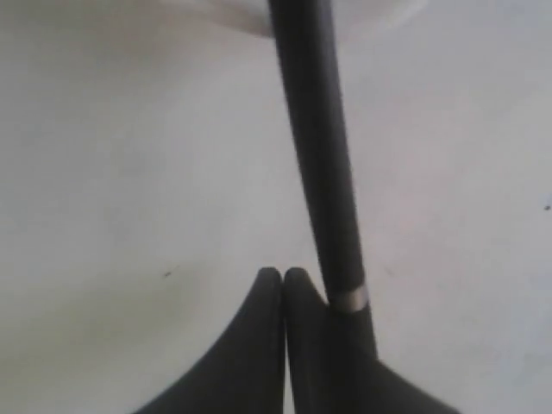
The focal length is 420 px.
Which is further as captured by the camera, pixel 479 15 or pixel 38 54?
pixel 479 15

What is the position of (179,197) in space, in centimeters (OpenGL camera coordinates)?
(-2.7, -0.2, -12.2)

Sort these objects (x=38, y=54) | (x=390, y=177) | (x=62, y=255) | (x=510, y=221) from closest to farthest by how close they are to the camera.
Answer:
(x=38, y=54), (x=62, y=255), (x=390, y=177), (x=510, y=221)

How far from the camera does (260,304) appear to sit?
9.6cm

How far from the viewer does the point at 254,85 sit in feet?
0.38

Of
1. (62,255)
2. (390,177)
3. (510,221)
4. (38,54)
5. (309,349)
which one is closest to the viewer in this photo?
(309,349)

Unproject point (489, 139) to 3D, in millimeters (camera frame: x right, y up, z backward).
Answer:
(73, 17, -145)

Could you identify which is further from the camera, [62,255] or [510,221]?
[510,221]

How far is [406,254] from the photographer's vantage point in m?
0.16

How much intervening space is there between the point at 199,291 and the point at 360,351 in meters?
0.07

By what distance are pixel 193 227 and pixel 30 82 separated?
0.06m

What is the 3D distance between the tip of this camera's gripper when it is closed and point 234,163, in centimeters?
4.3

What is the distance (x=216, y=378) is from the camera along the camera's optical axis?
69 millimetres

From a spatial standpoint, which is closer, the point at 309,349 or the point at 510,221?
the point at 309,349

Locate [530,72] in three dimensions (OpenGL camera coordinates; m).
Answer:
(0.082, 0.037, -0.138)

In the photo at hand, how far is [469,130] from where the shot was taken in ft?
0.46

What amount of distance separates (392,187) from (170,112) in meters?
0.08

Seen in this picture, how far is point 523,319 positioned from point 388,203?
11.1 centimetres

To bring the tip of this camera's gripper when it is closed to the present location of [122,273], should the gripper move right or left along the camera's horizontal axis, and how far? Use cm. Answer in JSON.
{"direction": "left", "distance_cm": 4.7}

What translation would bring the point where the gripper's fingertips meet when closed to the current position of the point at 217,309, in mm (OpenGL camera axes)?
(-21, -7, -25)

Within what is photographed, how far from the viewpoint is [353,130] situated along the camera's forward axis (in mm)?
129

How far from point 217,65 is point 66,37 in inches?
1.37

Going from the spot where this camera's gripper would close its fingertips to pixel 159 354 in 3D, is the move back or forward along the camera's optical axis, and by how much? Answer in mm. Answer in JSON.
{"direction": "forward", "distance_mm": 26}

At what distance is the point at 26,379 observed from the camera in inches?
5.31

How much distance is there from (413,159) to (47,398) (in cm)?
14.3

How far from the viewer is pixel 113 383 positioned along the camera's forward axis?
5.74 inches

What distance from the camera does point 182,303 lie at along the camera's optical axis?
139 millimetres
